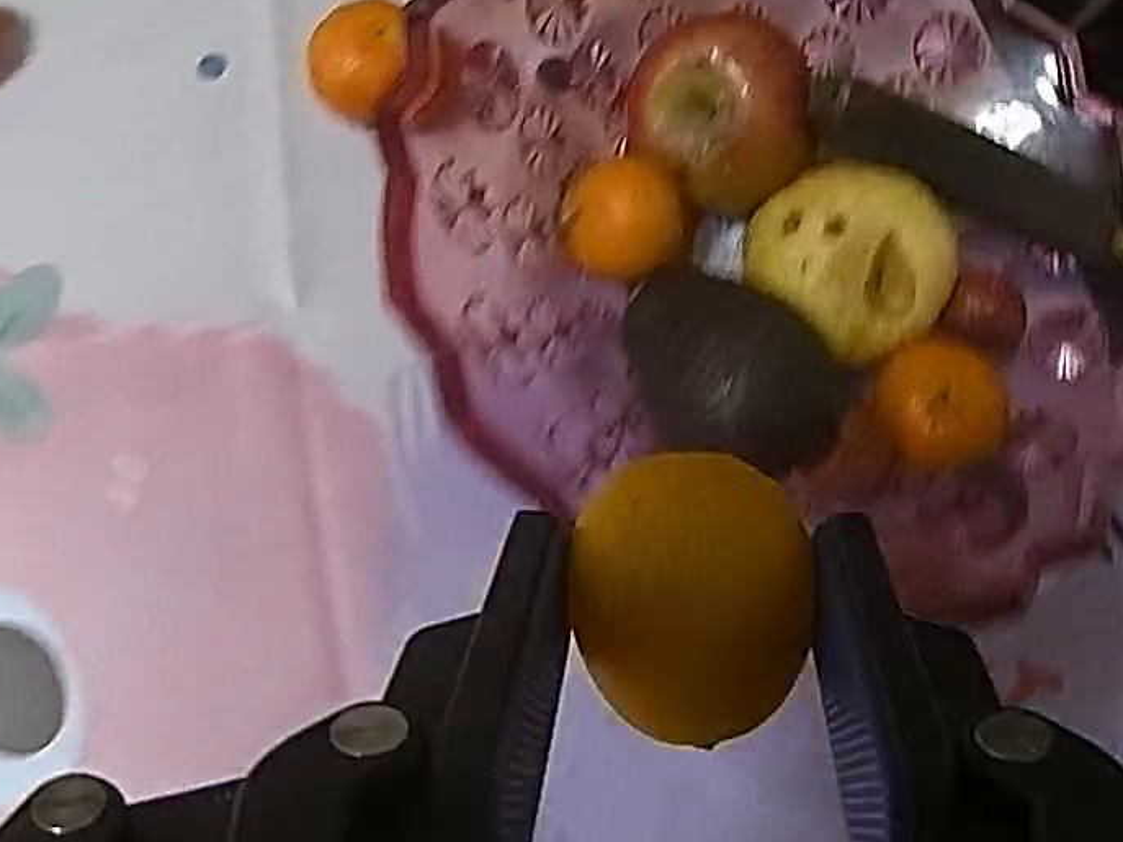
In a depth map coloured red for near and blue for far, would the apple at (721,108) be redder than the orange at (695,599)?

No.

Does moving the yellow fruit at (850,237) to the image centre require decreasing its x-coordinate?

Yes.

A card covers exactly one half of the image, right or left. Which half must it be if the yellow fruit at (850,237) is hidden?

Right.

